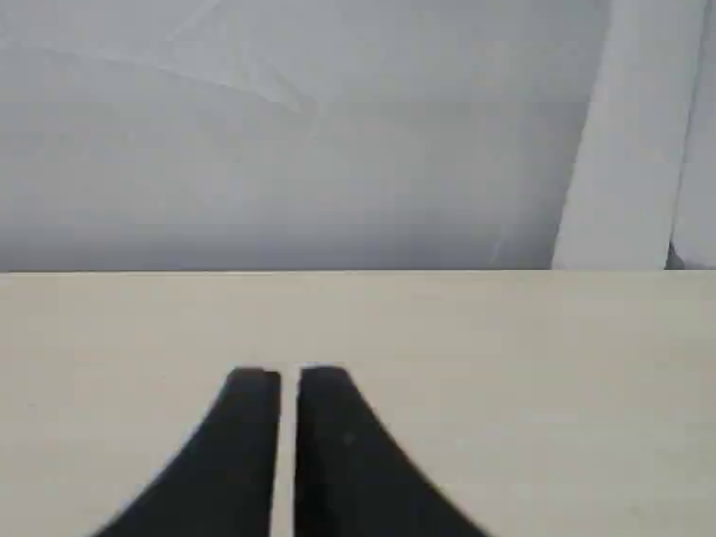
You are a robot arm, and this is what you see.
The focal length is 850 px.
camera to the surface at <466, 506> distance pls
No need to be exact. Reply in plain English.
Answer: The surface at <466, 506> has a depth from the camera of 461 millimeters.
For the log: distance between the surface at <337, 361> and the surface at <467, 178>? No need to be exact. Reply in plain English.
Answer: As the crow flies, the surface at <337, 361> to the surface at <467, 178> is 250 millimeters.
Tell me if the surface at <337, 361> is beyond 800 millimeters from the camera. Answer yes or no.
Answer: No.
